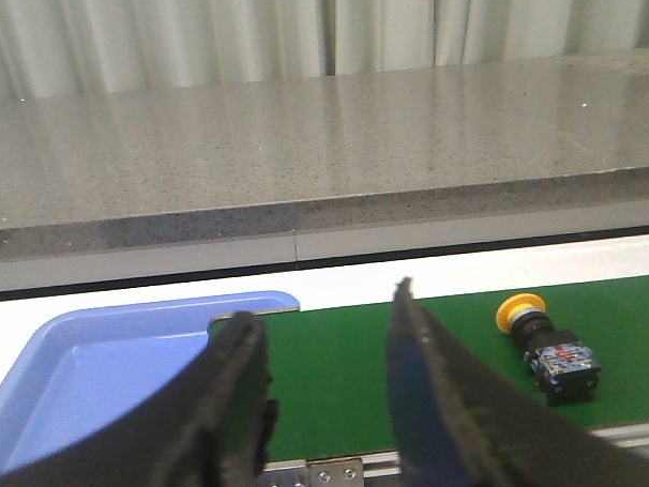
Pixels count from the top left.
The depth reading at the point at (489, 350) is 39.9 centimetres.
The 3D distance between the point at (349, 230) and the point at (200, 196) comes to 18.3 centimetres.
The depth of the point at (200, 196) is 62.8 centimetres.
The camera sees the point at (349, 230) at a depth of 62.8 centimetres.
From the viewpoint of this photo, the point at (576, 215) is 64.1 centimetres away.
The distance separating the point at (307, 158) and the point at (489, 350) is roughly 40.3 centimetres.
